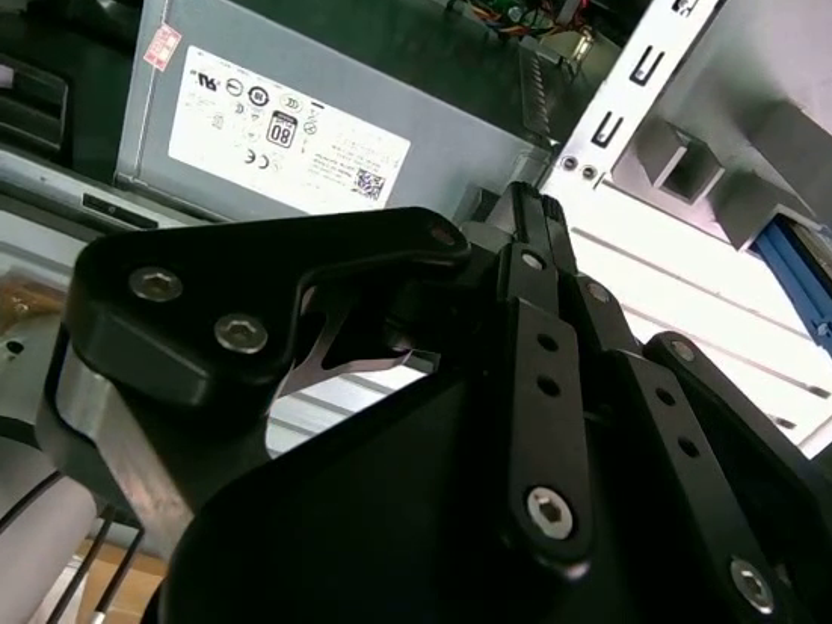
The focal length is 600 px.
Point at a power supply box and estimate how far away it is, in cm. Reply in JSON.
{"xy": [304, 86], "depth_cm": 19.7}
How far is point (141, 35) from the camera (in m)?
0.190
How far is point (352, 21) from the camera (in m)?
0.223
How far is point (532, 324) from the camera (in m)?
0.097
